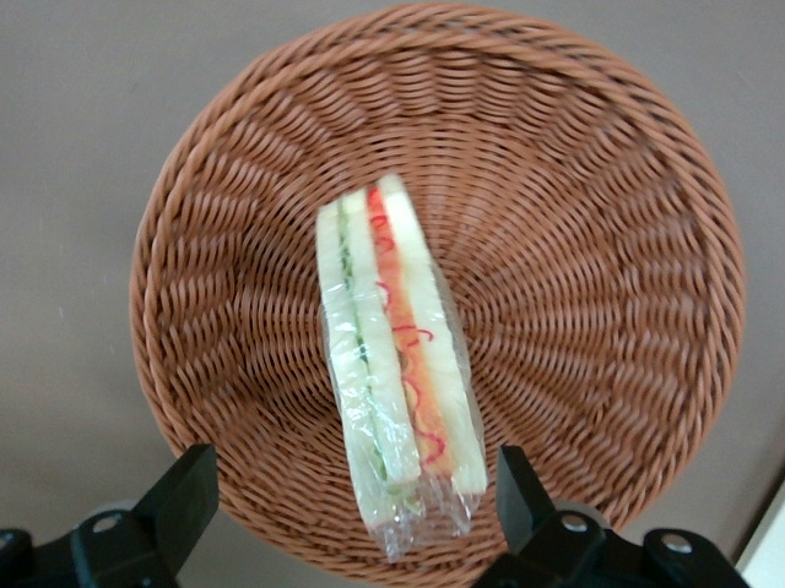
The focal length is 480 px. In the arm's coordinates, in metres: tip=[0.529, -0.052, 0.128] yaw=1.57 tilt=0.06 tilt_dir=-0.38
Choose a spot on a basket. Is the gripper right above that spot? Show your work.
Basket: at (570, 201)
Where the gripper would land: (363, 436)
Gap right in the picture ≈ 0.104 m
Gap up in the picture ≈ 0.081 m
Picture right, in the arm's axes = (cos(yaw), sin(yaw)) = (cos(1.57), sin(1.57)) = (0.001, 1.000)
Picture up, in the arm's axes = (-sin(yaw), cos(yaw)) = (-1.000, 0.001)
Move = gap right × picture right + gap up × picture up = 0.104 × (0.001, 1.000) + 0.081 × (-1.000, 0.001) = (-0.081, 0.104) m
Target = tip + move = (0.529, -0.052) + (-0.081, 0.104) = (0.448, 0.052) m
Distance to move = √((-0.081)² + 0.104²) = 0.132 m
Lined up (within 0.02 m)? 0.132 ≥ 0.02, so no
